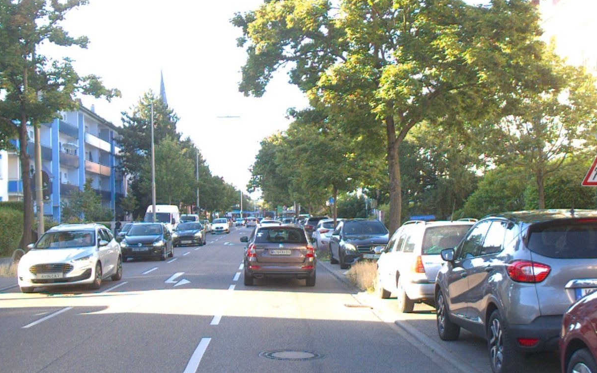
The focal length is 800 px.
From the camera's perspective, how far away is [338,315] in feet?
43.7

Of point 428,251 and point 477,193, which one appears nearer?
point 428,251

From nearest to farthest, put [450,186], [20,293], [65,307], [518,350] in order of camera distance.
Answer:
[518,350], [65,307], [20,293], [450,186]

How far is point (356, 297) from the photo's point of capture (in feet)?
54.8

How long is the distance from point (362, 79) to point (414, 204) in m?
26.4

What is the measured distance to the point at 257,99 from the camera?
2013cm

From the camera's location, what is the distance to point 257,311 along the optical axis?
44.8 feet

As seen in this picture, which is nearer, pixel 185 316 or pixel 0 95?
pixel 185 316

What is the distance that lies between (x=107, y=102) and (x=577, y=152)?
1697 cm

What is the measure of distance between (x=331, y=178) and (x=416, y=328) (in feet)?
67.8

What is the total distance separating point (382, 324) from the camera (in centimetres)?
1216

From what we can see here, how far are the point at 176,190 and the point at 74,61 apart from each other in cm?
3616

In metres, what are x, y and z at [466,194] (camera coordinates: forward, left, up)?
(42.24, -8.86, -0.40)

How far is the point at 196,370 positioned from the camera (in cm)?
820

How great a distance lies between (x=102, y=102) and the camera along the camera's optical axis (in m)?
26.6

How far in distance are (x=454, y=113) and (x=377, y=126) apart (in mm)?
2220

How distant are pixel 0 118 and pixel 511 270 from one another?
20.8 m

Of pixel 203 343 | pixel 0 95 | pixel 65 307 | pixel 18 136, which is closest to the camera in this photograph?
pixel 203 343

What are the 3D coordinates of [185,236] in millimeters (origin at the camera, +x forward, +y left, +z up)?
(47535, 6778, -2883)

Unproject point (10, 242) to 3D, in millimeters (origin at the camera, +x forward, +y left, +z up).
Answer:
(33928, 12358, -2290)

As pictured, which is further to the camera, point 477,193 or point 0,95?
point 477,193

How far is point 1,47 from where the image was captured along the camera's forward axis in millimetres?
24472

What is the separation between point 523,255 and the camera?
25.0 ft
